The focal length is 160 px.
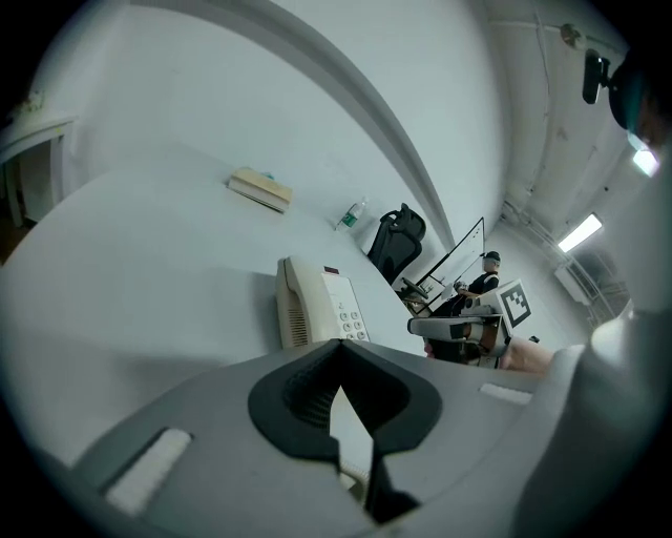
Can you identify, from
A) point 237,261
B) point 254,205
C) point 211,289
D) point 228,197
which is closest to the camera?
point 211,289

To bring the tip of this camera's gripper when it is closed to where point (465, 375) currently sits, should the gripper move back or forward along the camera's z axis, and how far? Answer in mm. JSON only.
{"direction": "back", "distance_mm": 58}

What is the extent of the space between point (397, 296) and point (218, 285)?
2.111 ft

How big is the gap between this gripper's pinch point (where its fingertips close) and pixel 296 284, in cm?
11.4

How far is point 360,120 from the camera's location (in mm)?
753

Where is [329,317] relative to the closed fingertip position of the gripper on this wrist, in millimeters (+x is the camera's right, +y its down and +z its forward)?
(-20, 12, 85)

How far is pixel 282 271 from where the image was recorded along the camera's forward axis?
22.1 cm

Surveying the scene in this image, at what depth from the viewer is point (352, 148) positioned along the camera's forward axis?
864mm

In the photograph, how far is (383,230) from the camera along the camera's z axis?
755 millimetres

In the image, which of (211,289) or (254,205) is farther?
(254,205)

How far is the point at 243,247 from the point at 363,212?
1.121m

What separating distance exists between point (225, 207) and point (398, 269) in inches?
45.58

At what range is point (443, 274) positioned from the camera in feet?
6.332

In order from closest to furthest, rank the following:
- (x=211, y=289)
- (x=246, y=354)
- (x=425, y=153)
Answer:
1. (x=246, y=354)
2. (x=211, y=289)
3. (x=425, y=153)

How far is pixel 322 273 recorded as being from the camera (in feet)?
0.924

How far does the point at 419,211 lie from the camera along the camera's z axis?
5.080 feet

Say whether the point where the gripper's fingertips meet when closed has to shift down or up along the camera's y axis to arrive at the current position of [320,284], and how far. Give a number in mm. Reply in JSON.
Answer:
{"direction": "up", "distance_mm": 29}

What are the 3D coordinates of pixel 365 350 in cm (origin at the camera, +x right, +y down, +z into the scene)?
(1.7, 5.2, 9.0)

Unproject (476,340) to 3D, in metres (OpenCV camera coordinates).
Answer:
(0.208, 0.113, 0.183)

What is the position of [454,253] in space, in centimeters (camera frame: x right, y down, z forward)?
(134.8, -14.9, 161.8)

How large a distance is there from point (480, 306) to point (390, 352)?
24.4cm

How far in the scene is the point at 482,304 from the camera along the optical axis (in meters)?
0.209

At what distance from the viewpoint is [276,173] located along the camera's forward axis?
772mm

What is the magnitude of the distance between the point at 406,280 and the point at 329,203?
2.799ft

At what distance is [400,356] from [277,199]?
55.8 centimetres

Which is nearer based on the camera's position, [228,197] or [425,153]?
[228,197]

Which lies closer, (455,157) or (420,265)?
(455,157)
